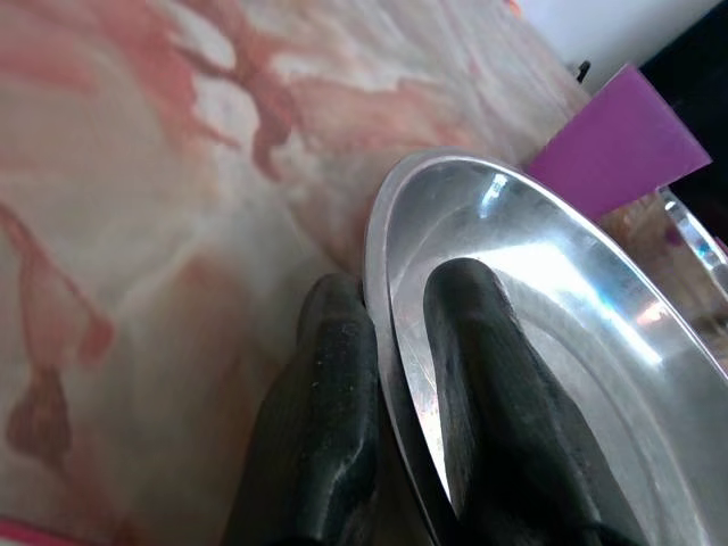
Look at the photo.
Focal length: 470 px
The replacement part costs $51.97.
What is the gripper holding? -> the rim of a shiny metal dish
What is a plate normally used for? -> serving or holding food
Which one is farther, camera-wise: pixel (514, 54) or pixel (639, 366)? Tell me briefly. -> Pixel (514, 54) is farther.
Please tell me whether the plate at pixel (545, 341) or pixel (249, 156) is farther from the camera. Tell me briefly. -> the plate at pixel (545, 341)
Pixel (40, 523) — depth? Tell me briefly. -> 2.8 inches, roughly.
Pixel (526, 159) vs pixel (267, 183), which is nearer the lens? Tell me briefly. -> It's pixel (267, 183).
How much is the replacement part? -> $51.97
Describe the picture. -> Two dark gripper fingers straddle the rim of a shiny round metal dish on a cream and red marbled surface, with a flat purple object behind it.
